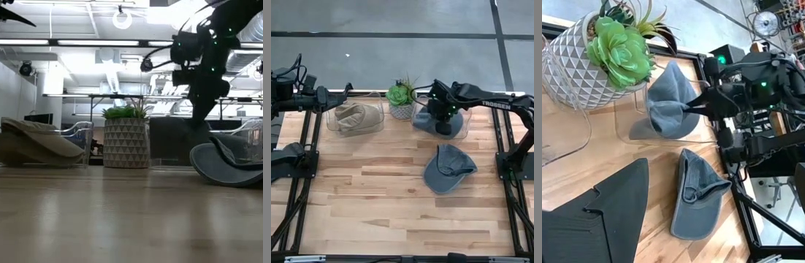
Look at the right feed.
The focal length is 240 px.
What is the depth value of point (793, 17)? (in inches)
around 183 inches

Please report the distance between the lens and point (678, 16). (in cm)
around 258 centimetres

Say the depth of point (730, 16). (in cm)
around 393 centimetres

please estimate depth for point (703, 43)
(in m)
around 2.91 metres

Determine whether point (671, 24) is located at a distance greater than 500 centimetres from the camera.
no

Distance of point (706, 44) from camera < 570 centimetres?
yes

